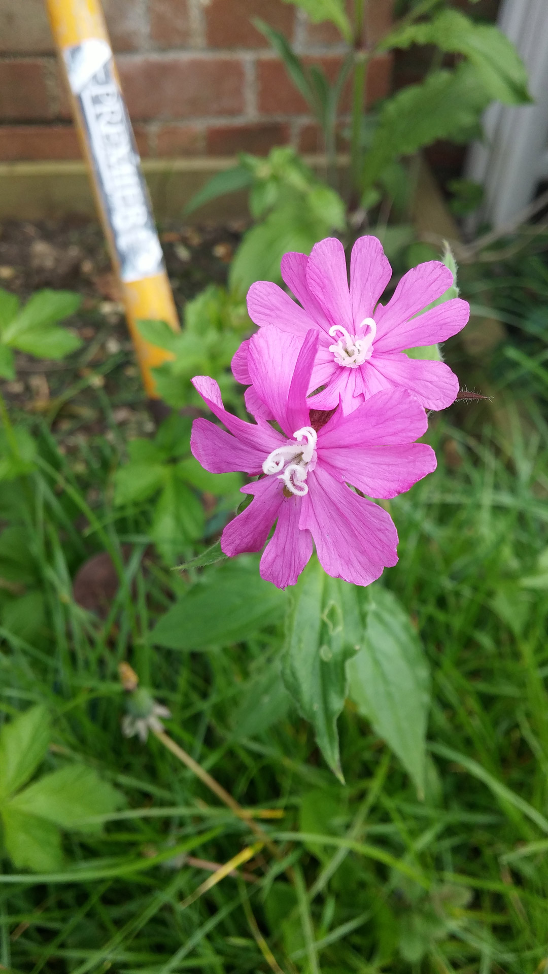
Estimate the camera's range to the flower stem at pixel 215,788. (in inches) 10.3 inches
